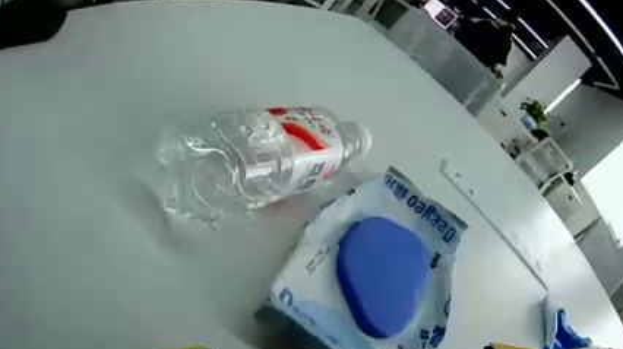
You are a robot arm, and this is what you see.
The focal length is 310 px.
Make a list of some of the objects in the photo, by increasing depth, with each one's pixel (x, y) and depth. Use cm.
clear plastic bottle: [215, 168], 14.3 cm
white plastic strip: [449, 171], 44.2 cm
green potted plant: [535, 111], 297.2 cm

